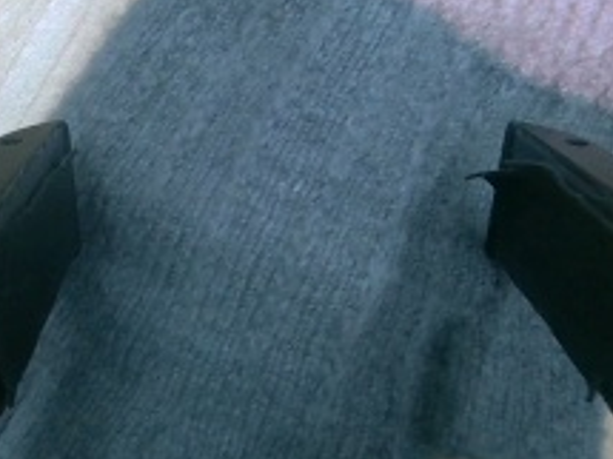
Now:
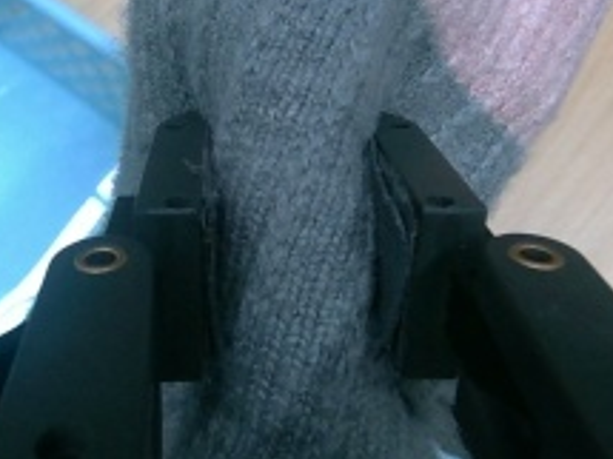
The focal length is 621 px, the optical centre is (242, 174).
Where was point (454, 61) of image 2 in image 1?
moved
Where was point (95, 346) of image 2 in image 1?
on the gripper
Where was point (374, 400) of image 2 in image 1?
moved
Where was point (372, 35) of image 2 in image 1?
moved
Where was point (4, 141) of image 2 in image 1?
out of view
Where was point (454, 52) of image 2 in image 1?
moved
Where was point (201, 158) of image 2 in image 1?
on the gripper
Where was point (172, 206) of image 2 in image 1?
on the gripper
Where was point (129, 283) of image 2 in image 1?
on the gripper
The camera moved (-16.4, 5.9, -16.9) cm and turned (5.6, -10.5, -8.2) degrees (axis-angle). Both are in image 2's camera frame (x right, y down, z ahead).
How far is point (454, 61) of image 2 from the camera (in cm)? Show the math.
In image 1: it moved, so can't triangulate
Estimated depth ≈ 11.2 cm
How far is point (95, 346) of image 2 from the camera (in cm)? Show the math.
In image 1: it moves with the camera, so can't triangulate
Estimated depth ≈ 6.1 cm
